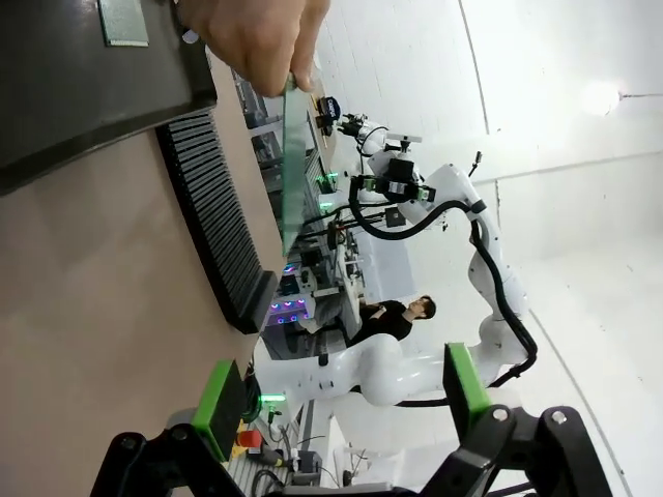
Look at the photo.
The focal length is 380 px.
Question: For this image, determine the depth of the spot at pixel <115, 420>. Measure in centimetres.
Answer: About 30 centimetres.

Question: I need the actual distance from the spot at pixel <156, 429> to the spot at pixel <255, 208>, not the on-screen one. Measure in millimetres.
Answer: About 573 millimetres.

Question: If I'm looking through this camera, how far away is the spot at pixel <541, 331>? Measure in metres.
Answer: About 3.49 metres.

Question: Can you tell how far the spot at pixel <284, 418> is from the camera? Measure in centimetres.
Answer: About 94 centimetres.

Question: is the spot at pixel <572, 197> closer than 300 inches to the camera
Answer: Yes.

